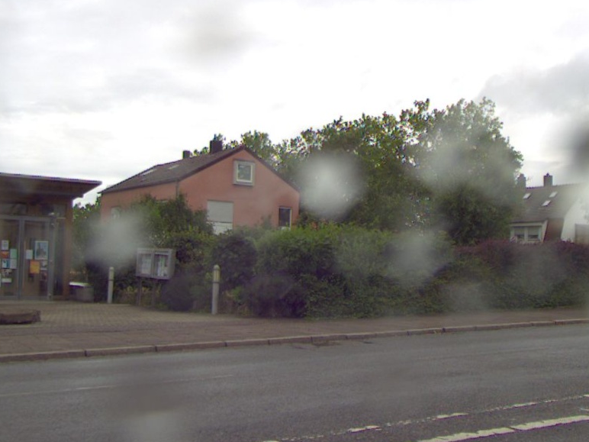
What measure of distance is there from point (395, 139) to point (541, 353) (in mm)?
52081

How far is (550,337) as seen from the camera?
13062 mm

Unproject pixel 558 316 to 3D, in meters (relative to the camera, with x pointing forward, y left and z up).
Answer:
(17.81, -6.18, -2.16)

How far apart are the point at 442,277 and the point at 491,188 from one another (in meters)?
25.7

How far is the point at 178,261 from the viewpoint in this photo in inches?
860

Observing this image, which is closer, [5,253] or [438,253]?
[438,253]

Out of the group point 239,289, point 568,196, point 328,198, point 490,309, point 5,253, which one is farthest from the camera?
point 568,196

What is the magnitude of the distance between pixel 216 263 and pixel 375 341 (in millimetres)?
7460

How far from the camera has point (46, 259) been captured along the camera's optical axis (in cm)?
2521

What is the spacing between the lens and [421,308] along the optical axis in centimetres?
1862

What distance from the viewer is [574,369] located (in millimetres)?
9050

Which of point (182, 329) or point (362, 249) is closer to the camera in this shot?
point (182, 329)

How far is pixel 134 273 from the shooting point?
2516cm

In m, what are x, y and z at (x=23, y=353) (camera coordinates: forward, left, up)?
(10.86, 3.99, -1.86)

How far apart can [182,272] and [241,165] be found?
29224 millimetres

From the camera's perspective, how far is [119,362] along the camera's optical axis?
31.7ft

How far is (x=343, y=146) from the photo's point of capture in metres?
47.2

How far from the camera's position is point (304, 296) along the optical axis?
1710cm

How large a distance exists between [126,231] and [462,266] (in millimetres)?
11275

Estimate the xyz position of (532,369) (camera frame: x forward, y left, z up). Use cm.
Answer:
(895, -281, -170)

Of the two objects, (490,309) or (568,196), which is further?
(568,196)

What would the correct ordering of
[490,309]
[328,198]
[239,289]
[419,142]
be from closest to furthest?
1. [239,289]
2. [490,309]
3. [328,198]
4. [419,142]

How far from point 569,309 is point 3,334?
13.4 meters
